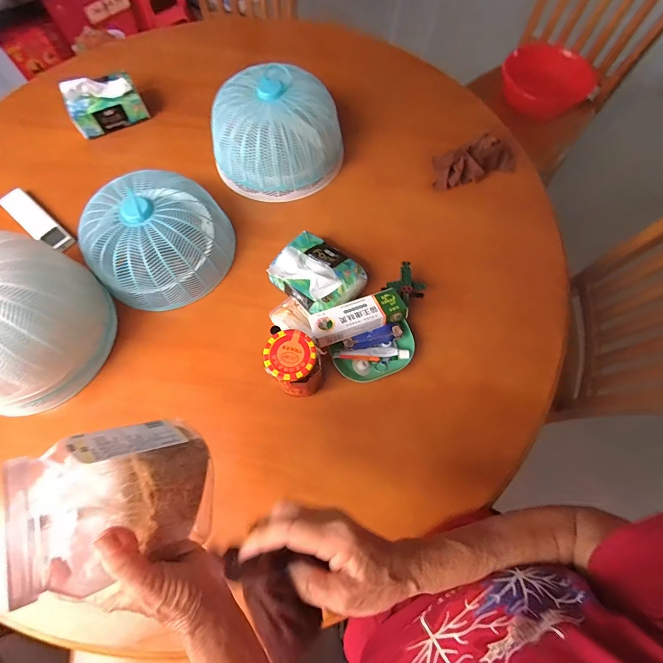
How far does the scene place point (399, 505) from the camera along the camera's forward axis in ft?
1.715

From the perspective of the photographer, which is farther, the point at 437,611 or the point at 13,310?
the point at 13,310

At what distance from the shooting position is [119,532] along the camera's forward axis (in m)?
0.252

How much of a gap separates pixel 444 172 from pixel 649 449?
51.53 inches

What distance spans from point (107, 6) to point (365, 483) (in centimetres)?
246.7

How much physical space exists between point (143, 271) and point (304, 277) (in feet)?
0.781

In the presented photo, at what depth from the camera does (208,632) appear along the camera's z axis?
0.927ft

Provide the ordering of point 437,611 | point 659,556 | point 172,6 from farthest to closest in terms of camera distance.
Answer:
1. point 172,6
2. point 437,611
3. point 659,556

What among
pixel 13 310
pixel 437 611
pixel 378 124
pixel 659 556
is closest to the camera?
pixel 659 556

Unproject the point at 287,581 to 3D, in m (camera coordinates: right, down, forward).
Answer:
(-0.031, 0.177, 0.253)

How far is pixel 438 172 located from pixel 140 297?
21.94 inches

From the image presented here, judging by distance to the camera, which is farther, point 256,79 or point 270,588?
point 256,79

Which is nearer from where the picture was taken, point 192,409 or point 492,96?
point 192,409

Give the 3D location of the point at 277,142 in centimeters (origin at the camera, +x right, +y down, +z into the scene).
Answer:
(-8.9, -31.2, 59.0)

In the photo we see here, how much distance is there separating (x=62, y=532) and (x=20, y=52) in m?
2.506

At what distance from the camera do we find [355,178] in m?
0.686

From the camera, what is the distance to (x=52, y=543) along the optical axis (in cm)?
24.0

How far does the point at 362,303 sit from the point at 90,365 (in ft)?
1.351

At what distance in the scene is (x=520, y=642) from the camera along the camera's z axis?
0.218m

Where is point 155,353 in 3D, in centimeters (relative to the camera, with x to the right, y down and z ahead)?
(-28.1, 3.6, 57.0)

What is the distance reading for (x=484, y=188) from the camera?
2.158 feet

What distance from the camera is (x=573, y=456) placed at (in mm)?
1421

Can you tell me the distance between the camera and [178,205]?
56.5 centimetres
